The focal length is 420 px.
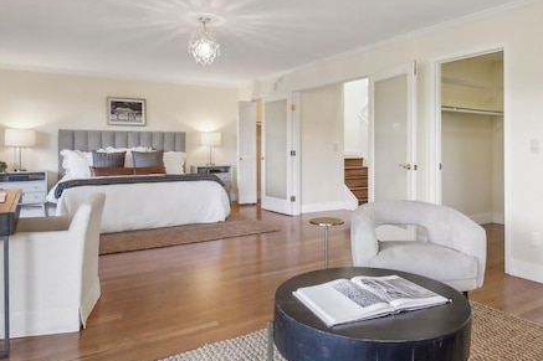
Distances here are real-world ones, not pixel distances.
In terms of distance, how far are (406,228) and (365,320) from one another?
2.97 meters

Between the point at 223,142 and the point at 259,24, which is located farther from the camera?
the point at 223,142

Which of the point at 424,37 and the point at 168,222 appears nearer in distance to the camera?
the point at 424,37

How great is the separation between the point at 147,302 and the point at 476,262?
7.28 ft

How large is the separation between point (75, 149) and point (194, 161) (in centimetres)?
199

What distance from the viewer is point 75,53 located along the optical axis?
5616mm

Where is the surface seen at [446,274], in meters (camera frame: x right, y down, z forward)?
(1.05, 0.56, 2.49)

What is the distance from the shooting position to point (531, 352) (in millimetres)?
2188

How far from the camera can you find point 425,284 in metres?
1.97

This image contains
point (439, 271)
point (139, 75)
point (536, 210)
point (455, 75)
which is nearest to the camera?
point (439, 271)

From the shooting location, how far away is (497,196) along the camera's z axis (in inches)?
222

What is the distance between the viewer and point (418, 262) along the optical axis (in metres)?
2.55

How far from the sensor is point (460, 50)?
3.85 metres

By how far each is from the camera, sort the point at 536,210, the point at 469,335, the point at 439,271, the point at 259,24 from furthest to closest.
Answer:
the point at 259,24, the point at 536,210, the point at 439,271, the point at 469,335

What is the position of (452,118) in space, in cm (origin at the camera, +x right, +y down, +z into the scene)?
(239, -82, 534)

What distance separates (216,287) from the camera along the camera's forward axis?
3.34 metres

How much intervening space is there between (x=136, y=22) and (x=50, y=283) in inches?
104

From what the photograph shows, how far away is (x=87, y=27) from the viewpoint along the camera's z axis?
434cm

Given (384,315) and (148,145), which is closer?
(384,315)

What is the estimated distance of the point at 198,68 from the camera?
6487mm

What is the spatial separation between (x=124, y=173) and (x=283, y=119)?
8.39 feet

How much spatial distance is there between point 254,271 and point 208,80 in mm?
4779

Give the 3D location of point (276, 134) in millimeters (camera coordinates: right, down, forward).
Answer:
(92, -778, 7006)
